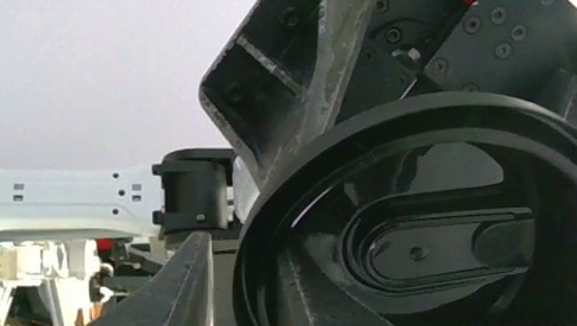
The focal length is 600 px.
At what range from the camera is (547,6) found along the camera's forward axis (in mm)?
213

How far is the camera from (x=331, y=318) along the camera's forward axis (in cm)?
8.8

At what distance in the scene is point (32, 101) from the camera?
2.730 feet

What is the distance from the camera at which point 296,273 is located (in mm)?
109

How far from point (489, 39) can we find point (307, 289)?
0.15 m

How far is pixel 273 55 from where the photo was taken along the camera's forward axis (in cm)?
19.7

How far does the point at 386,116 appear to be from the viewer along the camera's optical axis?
4.85 inches

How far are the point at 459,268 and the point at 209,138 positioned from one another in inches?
30.22

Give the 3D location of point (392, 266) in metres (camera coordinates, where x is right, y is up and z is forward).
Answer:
(0.026, -0.027, 0.156)

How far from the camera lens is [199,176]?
0.57 m

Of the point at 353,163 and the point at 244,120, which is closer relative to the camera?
the point at 353,163

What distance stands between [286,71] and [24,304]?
132.4 cm

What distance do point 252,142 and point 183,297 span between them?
0.08 m

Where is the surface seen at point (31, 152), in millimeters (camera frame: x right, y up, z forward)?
(-386, 15, 874)

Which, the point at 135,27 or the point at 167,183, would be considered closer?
the point at 167,183

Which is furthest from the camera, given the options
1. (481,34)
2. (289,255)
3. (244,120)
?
(481,34)

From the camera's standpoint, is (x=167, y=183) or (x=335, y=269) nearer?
(x=335, y=269)

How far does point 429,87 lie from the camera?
0.714 feet

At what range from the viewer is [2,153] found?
2.848 ft

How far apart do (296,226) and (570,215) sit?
0.07 meters

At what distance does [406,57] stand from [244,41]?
0.203ft

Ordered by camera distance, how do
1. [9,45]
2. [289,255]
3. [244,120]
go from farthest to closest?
[9,45] > [244,120] > [289,255]

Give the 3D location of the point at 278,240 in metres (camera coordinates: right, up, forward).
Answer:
(-0.003, -0.017, 0.133)
